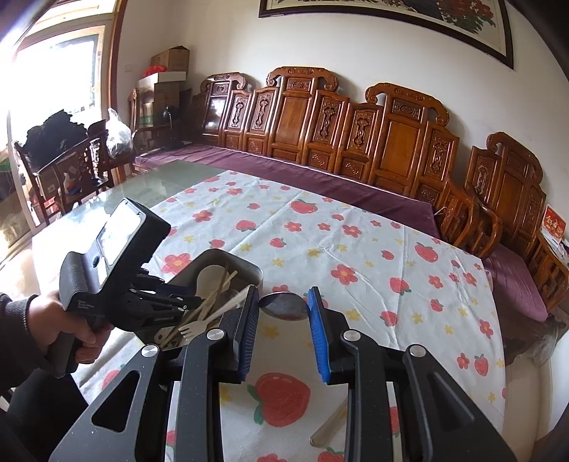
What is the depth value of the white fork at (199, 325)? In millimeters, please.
292 millimeters

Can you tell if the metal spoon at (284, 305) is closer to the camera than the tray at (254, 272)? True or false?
true

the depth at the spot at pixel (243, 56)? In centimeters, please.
124.6 centimeters

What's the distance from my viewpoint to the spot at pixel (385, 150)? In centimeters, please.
108.8 centimeters

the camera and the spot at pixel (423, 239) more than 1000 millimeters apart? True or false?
false

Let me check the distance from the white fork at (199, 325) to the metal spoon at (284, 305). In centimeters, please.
23.0 centimeters

